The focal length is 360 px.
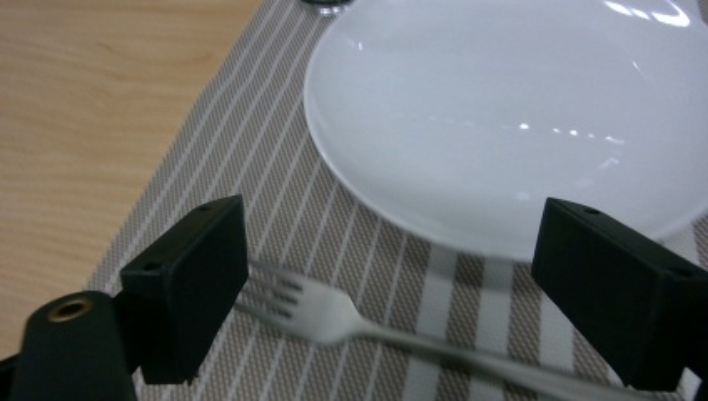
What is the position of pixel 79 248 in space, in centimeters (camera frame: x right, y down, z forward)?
(-13.7, 2.4, 18.0)

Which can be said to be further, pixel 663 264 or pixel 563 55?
pixel 563 55

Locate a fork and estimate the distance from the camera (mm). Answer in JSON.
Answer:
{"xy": [324, 314], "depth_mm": 146}

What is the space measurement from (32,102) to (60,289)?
151 millimetres

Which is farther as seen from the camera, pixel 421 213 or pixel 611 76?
pixel 611 76

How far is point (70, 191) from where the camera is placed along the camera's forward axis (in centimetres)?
19.9

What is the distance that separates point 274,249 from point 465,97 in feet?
0.41

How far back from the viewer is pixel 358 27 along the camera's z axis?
0.21 m

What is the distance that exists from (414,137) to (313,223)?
67mm

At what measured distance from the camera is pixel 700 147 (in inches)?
6.07

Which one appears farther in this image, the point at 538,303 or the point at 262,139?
the point at 262,139

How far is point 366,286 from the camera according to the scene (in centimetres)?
15.3

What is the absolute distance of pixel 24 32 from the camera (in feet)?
0.94

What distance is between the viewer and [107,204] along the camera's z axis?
19.2 centimetres

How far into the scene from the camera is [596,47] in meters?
0.20

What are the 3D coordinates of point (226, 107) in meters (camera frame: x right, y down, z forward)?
(-0.076, -0.055, 0.216)

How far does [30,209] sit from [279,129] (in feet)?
0.47

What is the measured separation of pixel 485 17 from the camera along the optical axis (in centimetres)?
22.1
